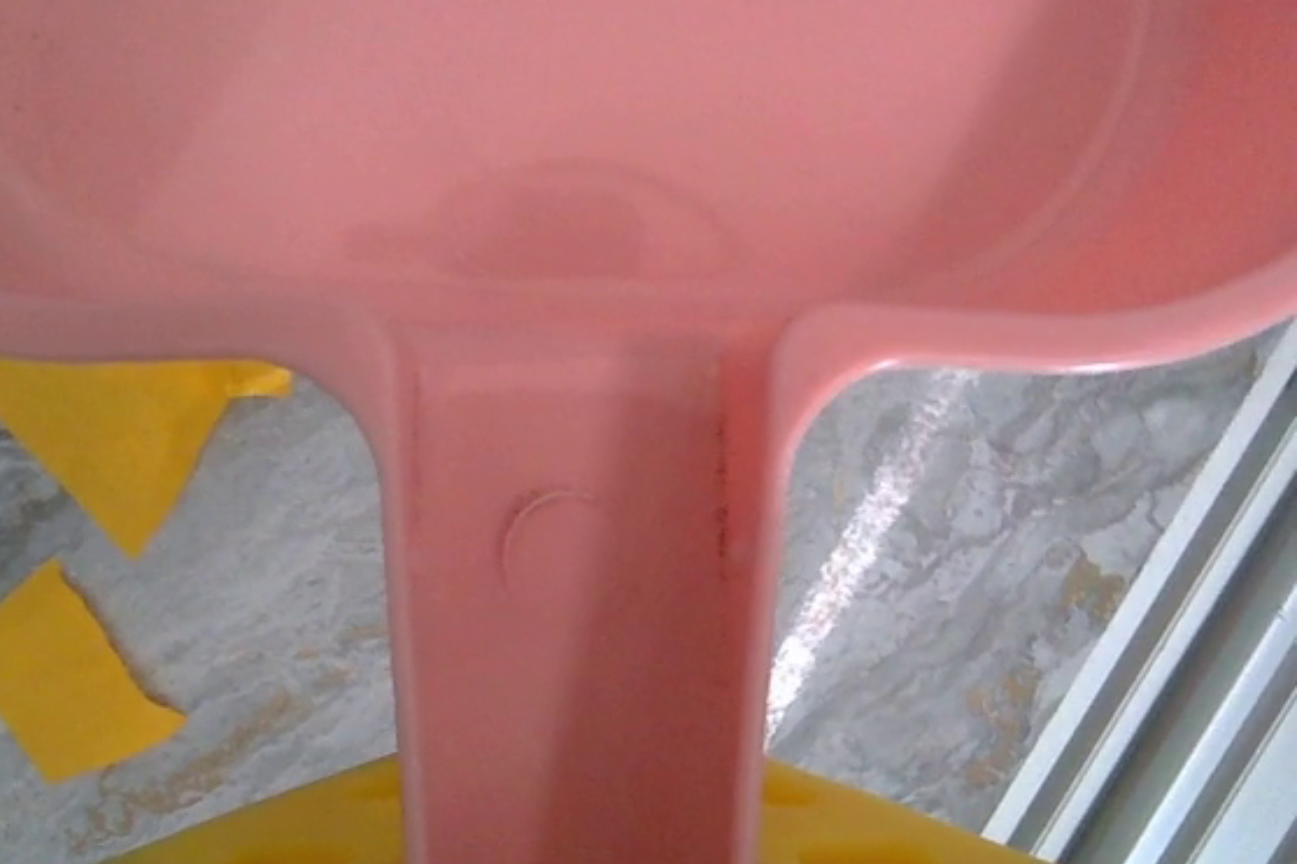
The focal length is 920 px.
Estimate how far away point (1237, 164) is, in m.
0.07
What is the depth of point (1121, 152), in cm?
8.7
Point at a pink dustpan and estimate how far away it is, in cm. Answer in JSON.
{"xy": [585, 180], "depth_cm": 9.1}
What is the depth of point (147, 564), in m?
0.23
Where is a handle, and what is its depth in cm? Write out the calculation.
Location: (585, 483)
Edge pixels: (397, 673), (764, 673)
Span in pixels = 764 - 397 = 367 px
True span ≈ 2.3 cm
Depth = focal length * true span / span in pixels = 920 * 2.3 / 367 = 5.8 cm
